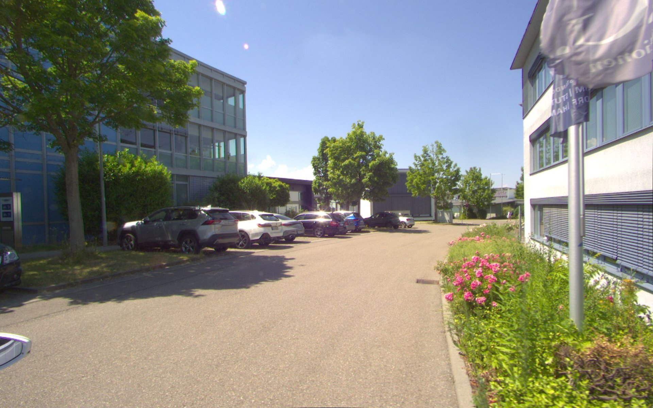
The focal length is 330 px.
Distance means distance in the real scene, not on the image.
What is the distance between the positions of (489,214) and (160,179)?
66.5 metres

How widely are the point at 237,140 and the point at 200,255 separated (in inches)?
734

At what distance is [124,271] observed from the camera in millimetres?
7805

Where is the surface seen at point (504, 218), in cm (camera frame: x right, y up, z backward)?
(3247, -135, -6095)

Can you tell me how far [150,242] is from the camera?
11705mm

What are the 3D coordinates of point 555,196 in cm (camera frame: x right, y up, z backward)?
(919, 52, -1344)

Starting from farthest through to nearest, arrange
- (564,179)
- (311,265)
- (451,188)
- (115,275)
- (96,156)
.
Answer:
1. (451,188)
2. (96,156)
3. (564,179)
4. (311,265)
5. (115,275)

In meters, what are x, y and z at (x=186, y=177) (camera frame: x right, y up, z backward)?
(-9.77, 2.21, -23.33)

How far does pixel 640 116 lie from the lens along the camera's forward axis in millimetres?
7773

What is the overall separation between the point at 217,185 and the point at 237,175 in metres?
4.72

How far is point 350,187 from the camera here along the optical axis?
94.3 ft

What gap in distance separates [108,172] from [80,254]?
6664mm

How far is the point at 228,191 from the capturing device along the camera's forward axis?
2197 cm

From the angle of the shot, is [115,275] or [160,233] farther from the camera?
[160,233]

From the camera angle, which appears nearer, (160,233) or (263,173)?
(160,233)

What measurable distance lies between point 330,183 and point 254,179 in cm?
680

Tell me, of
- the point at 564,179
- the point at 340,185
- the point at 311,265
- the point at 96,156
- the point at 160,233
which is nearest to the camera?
the point at 311,265

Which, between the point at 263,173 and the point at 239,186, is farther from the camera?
the point at 263,173

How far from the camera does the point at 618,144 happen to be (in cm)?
820

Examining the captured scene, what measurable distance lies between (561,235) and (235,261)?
1239 centimetres

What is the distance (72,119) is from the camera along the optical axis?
8.00 metres

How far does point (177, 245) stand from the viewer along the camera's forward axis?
11.3 metres

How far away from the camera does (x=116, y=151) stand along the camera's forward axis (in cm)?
1879
